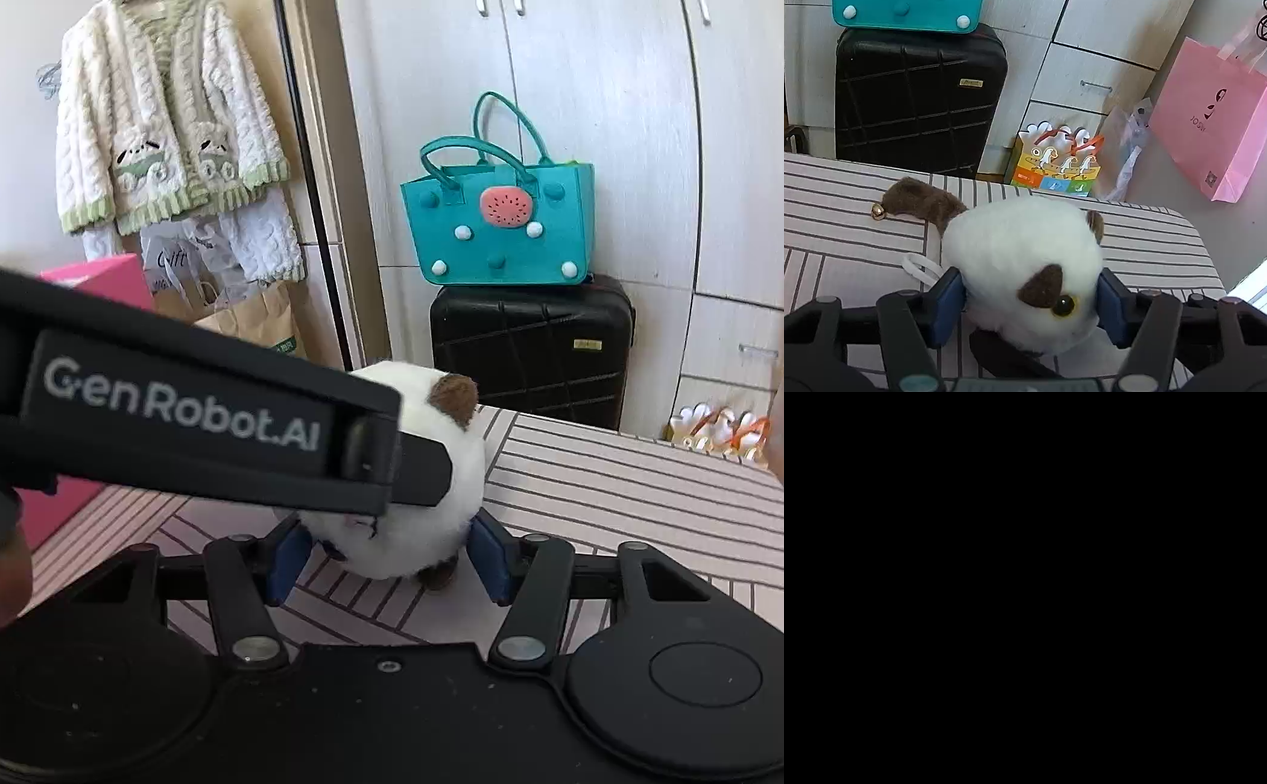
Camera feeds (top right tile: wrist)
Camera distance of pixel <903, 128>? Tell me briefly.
Looking through the camera, pixel <903, 128> is about 30.0 inches away.
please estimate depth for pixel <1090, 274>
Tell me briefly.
The camera's distance to pixel <1090, 274> comes out to 5.6 inches.
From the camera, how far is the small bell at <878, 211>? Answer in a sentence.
The small bell at <878, 211> appears at a camera distance of 8.2 inches.
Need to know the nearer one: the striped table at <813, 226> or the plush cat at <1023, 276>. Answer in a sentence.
Between the striped table at <813, 226> and the plush cat at <1023, 276>, the lens is nearest to the plush cat.
